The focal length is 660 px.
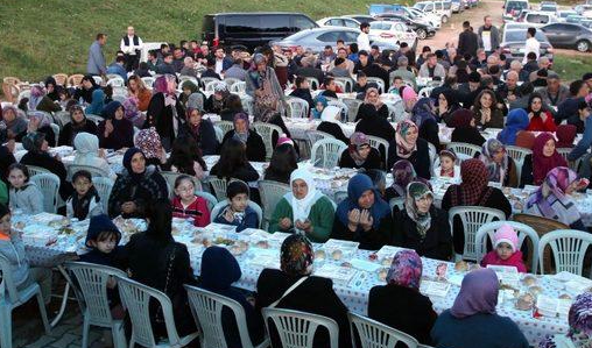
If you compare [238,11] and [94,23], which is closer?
[94,23]

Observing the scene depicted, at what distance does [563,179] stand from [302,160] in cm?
488

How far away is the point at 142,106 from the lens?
37.0ft

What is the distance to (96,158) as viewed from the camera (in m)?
8.05

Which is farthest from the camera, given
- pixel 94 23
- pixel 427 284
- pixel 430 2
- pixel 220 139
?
pixel 430 2

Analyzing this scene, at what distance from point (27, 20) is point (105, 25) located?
329 cm

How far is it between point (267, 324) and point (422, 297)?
996mm

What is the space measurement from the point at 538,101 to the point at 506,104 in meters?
1.67

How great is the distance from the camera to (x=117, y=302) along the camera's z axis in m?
5.07

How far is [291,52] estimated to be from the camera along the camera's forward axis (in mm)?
19089

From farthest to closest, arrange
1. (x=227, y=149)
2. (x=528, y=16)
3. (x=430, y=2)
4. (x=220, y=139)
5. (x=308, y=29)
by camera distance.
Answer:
1. (x=430, y=2)
2. (x=528, y=16)
3. (x=308, y=29)
4. (x=220, y=139)
5. (x=227, y=149)

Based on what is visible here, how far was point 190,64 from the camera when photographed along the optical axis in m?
15.5

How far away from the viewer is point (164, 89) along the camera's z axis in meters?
10.9

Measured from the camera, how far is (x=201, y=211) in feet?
20.6

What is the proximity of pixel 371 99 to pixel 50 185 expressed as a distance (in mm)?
4625

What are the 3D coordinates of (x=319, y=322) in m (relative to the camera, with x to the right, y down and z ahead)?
(0.15, 0.90, 4.02)

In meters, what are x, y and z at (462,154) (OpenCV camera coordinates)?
(2.09, -0.25, 8.29)

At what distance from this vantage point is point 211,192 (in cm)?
750

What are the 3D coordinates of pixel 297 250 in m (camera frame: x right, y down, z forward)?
(0.01, 0.50, 4.28)

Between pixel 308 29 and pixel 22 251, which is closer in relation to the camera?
pixel 22 251

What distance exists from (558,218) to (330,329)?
2958 millimetres

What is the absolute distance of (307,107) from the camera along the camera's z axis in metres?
11.6
